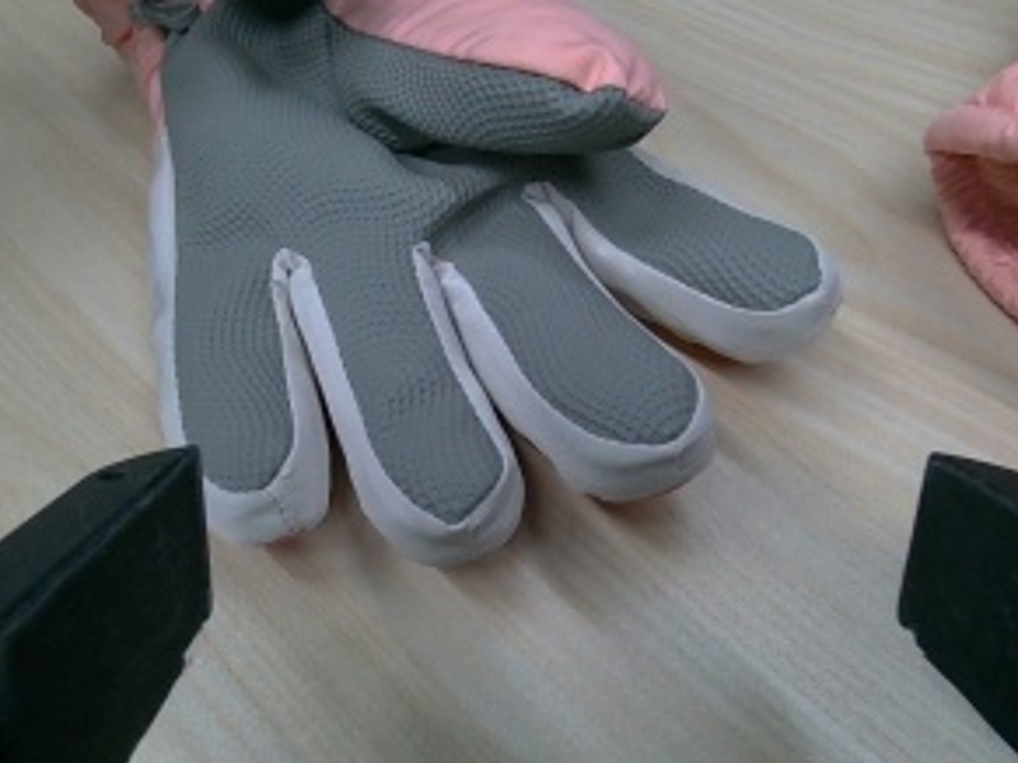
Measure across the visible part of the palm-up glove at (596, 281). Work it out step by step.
Actual size ≈ 12.9 cm
Edges: (155, 281), (837, 281)
Size in pixels = 837 − 155 = 682 px
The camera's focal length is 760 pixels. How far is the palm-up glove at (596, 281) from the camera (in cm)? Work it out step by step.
Depth = focal length × actual size ÷ size in pixels = 760 × 12.9 ÷ 682 = 14.4 cm
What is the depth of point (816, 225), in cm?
17.6
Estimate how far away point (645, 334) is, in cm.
12.5
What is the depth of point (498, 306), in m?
0.13
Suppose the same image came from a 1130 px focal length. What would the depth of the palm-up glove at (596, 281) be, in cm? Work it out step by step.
Depth = focal length × actual size ÷ size in pixels = 1130 × 12.9 ÷ 682 = 21.4 cm
